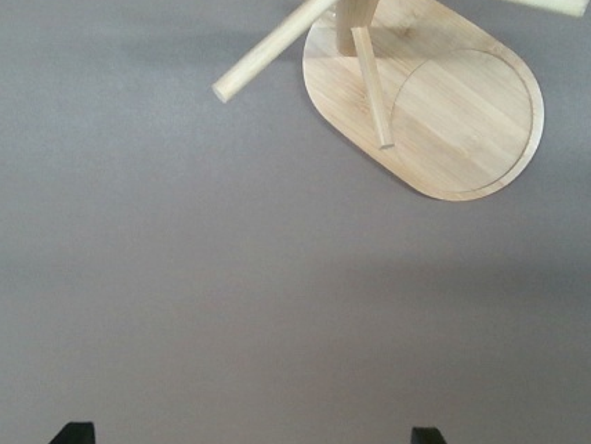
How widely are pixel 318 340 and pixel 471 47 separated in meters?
0.296

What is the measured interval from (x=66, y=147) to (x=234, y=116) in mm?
161

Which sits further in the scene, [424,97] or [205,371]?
[205,371]

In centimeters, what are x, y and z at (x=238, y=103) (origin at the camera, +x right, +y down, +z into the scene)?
(-5.2, -10.6, 48.6)

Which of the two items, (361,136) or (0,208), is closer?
(361,136)

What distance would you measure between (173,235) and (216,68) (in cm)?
15.8

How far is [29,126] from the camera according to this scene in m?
0.500

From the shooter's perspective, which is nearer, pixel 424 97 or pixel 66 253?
pixel 424 97

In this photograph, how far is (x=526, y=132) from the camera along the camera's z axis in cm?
46.7

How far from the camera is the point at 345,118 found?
0.474m

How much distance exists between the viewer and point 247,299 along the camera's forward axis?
1.689 feet

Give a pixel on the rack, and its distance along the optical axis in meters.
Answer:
[435,109], 0.468 meters

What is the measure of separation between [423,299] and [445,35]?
0.768 feet

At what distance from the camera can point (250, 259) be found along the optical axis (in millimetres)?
508

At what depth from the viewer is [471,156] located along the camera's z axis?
473 millimetres

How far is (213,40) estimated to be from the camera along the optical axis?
47.9cm

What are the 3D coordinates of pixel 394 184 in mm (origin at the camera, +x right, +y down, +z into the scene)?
(89, -33, 490)

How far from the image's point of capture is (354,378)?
0.522 metres
